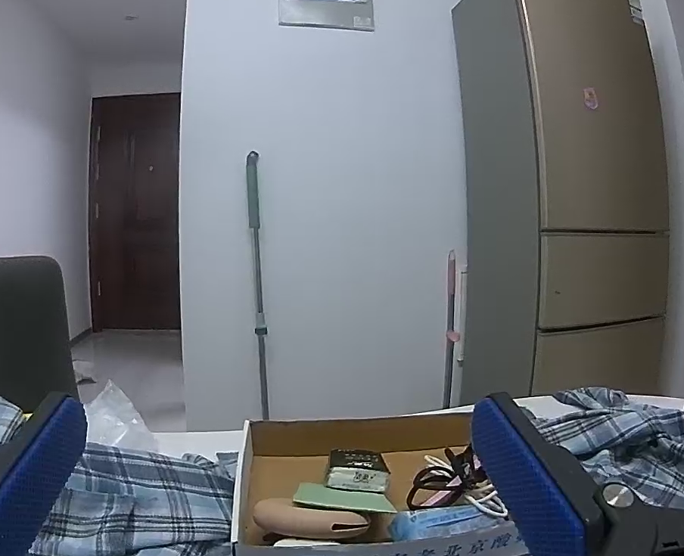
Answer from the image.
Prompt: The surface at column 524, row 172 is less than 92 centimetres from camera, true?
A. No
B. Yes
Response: A

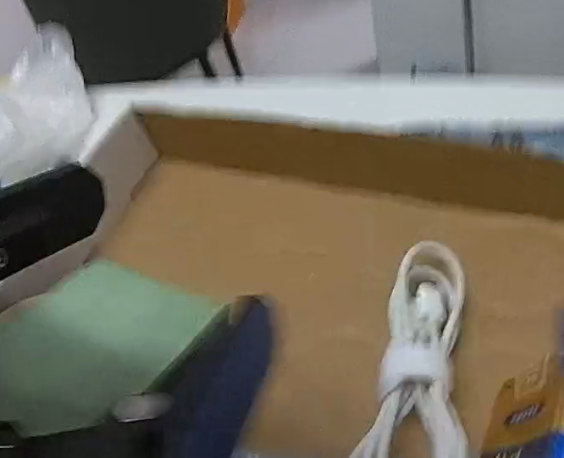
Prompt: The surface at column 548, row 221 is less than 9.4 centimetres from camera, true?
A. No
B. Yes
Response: A

